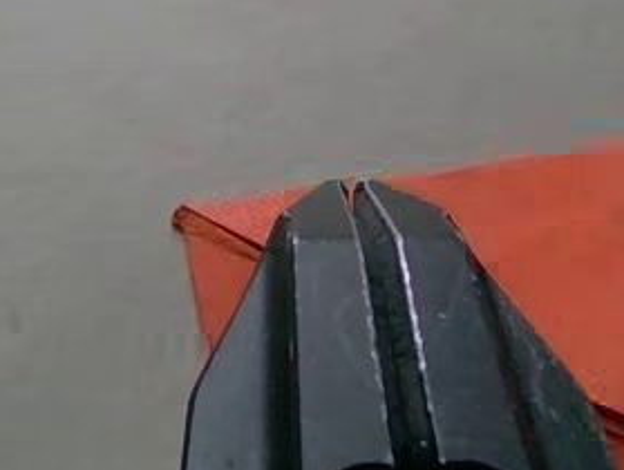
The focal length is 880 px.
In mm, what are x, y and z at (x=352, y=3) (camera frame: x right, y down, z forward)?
(6, -37, 139)

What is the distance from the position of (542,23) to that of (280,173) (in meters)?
0.052

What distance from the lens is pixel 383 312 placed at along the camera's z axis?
71 millimetres

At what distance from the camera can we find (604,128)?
0.413 ft

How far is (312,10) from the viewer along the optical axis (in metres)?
0.137

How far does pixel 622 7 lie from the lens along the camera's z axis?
0.463ft

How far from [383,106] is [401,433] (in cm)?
7.2

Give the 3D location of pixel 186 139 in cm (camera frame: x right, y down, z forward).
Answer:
(-1.7, -1.3, 12.0)

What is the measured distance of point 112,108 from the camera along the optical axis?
0.123 m

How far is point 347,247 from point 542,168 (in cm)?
4.8

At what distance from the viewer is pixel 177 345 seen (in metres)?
0.101

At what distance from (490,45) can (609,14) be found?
0.072ft

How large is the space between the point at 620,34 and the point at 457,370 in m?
0.091

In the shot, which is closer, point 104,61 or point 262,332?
point 262,332

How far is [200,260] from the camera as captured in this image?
10.9 centimetres

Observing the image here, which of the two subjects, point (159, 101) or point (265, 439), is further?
point (159, 101)

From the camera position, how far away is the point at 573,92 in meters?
0.129

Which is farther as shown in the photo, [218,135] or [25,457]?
[218,135]

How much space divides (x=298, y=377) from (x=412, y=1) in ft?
0.296

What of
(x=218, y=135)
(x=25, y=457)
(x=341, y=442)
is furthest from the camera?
(x=218, y=135)

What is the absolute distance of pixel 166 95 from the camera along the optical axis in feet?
0.411

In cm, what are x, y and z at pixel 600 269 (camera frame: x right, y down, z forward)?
(3.3, 0.4, 10.4)

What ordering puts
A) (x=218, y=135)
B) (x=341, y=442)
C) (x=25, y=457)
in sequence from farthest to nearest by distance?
(x=218, y=135) > (x=25, y=457) > (x=341, y=442)
